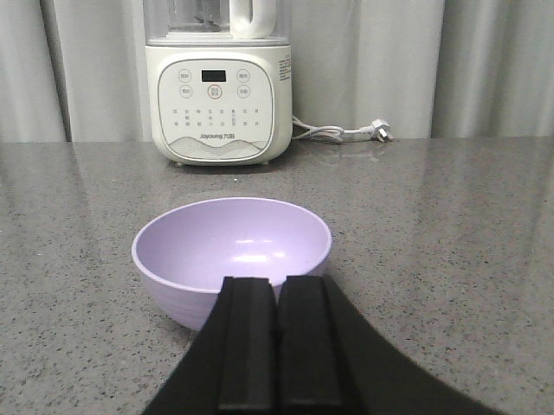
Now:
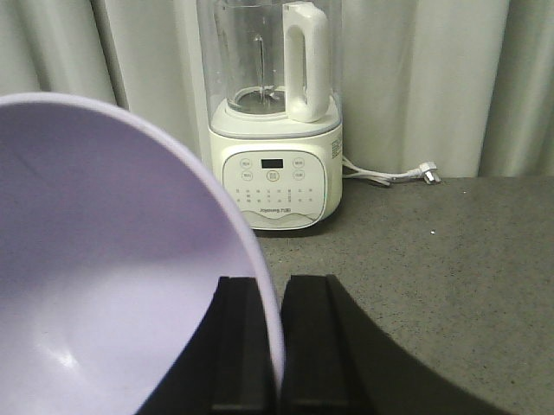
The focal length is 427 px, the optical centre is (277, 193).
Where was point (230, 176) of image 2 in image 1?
[167, 93]
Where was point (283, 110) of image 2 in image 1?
[227, 30]
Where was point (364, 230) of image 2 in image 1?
[316, 169]
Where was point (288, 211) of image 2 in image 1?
[232, 137]
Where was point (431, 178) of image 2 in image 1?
[384, 134]
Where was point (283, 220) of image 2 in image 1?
[226, 148]
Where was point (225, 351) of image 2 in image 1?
on the gripper
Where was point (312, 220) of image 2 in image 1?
[259, 150]
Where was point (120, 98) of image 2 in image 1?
[51, 44]
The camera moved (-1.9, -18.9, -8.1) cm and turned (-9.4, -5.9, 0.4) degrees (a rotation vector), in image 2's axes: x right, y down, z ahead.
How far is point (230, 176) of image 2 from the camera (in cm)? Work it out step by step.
In image 1: (167, 93)
Lens distortion: small
Without the rotation = (167, 93) rotated by (9.4, 5.9, -0.4) degrees = (207, 19)
Shift in y = 19 − 176 = -157 px
Pixels from centre = 19 − 193 = -174 px
Depth = (focal length × move down − pixels from centre × move ahead) / shift = (427 × (-18.9) − (-174) × (-8.1)) / (-157) = (-8070.3 − 1409.4) / (-157) = -9479.7 / (-157) = 60.4 cm
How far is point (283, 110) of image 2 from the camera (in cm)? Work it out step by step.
In image 1: (227, 30)
Lens distortion: small
Without the rotation = (227, 30) rotated by (9.4, 5.9, -0.4) degrees = (268, -55)
Shift in y = -55 − 110 = -165 px
Pixels from centre = -55 − 193 = -248 px
Depth = (focal length × move down − pixels from centre × move ahead) / shift = (427 × (-18.9) − (-248) × (-8.1)) / (-165) = (-8070.3 − 2008.8) / (-165) = -10079.1 / (-165) = 61.1 cm
